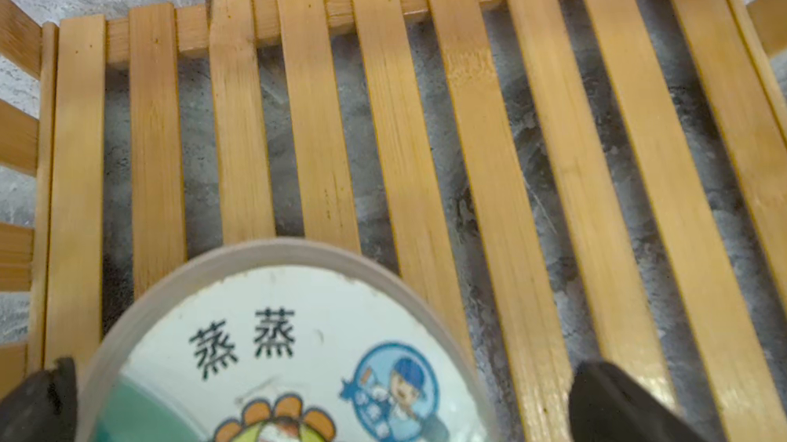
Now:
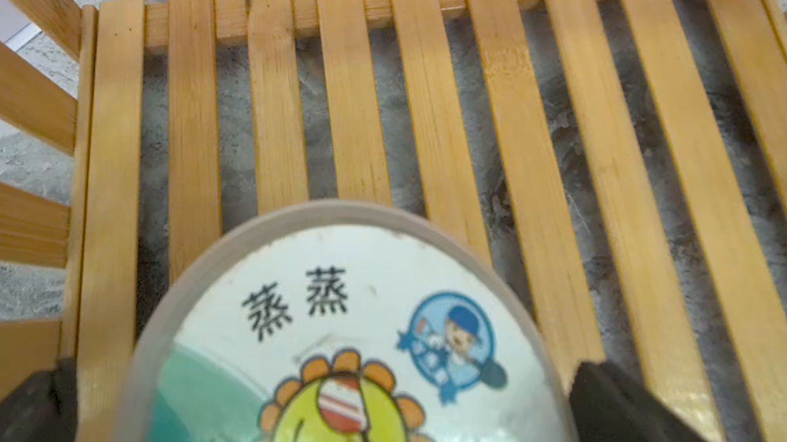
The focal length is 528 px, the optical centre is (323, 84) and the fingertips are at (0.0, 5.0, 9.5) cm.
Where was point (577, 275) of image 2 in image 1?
[540, 278]
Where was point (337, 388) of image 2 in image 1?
[277, 433]
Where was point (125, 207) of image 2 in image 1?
[89, 227]
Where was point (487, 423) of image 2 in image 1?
out of view
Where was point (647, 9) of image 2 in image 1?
[609, 6]
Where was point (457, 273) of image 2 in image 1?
[406, 323]
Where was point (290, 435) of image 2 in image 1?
out of view
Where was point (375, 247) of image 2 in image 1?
[325, 290]
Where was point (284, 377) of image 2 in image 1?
[225, 418]
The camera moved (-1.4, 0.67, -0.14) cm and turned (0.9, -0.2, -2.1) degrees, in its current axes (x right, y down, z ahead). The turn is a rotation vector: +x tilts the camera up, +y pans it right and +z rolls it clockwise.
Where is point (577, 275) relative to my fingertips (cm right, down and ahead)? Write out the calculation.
Same point in image 1: (540, 278)
Lens distortion: small
Corrected for the turn = (540, 278) rotated by (-0.9, 0.2, 2.1) degrees = (536, 296)
Disparity in x = 536 - 577 = -41 px
Pixels from centre = 536 - 323 = 213 px
Depth = (focal length · move right - pixels from centre · move ahead) / disparity = (528 · (-1.4) - 213 · (-0.14)) / (-41) = (-739.2 - (-29.82)) / (-41) = -709.38 / (-41) = 17.3 cm
Right of the camera ≈ 8.3 cm
Down from the camera ≈ 5.8 cm
Offset = (right, down, depth) - fingertips = (8.3, 5.8, 17.3) - (0.0, 5.0, 9.5) = (8.3, 0.8, 7.8) cm
Between the fingers? no
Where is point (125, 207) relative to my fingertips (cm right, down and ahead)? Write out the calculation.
Same point in image 1: (89, 227)
Lens distortion: small
Corrected for the turn = (89, 227) rotated by (-0.9, 0.2, 2.1) degrees = (85, 227)
Disparity in x = 85 - 125 = -40 px
Pixels from centre = 85 - 323 = -238 px
Depth = (focal length · move right - pixels from centre · move ahead) / disparity = (528 · (-1.4) - (-238) · (-0.14)) / (-40) = (-739.2 - 33.32) / (-40) = -772.52 / (-40) = 19.3 cm
Right of the camera ≈ -7.2 cm
Down from the camera ≈ 4.2 cm
Offset = (right, down, depth) - fingertips = (-7.2, 4.2, 19.3) - (0.0, 5.0, 9.5) = (-7.2, -0.8, 9.8) cm
Between the fingers? no
